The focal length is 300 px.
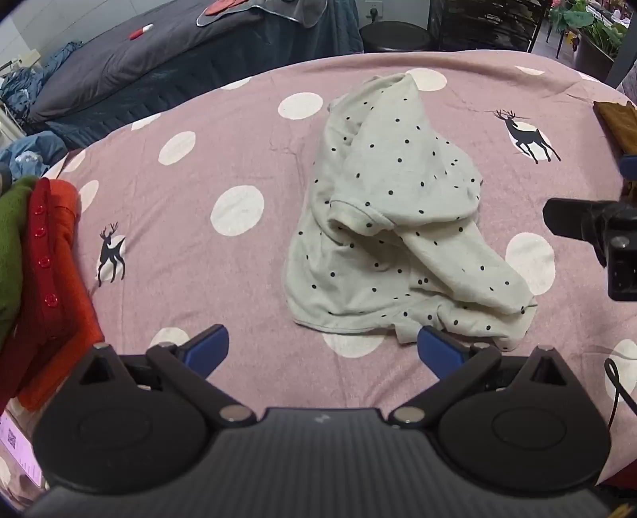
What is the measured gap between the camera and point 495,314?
225mm

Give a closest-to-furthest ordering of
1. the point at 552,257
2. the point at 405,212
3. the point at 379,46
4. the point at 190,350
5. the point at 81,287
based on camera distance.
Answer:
the point at 190,350 → the point at 405,212 → the point at 552,257 → the point at 81,287 → the point at 379,46

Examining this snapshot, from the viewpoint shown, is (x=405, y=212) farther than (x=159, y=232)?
No

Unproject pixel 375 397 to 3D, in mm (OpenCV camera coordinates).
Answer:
(48, 122, 241)

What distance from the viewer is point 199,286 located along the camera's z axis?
0.307 m

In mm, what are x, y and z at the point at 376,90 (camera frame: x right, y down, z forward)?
(62, -191, 290)

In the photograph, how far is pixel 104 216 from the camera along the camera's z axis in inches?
14.35

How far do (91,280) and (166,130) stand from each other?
27.4 cm

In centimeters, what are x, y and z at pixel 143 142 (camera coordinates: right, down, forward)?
(-31.0, -20.6, 41.9)

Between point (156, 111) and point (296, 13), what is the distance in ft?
2.042

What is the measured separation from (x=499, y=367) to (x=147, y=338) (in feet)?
1.107

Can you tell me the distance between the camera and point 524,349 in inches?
8.84

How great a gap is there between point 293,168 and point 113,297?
28.8cm

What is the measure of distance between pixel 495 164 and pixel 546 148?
0.097 metres

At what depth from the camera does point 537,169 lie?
11.12 inches

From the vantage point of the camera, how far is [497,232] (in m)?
0.272

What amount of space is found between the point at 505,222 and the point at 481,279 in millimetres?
92

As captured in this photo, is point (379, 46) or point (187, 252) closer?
point (187, 252)

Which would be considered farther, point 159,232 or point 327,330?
point 159,232

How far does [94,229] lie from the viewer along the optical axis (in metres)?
0.358

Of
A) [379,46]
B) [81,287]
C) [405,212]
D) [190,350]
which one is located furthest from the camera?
[379,46]

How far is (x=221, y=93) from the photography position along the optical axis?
0.445 m

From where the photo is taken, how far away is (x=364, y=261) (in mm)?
269
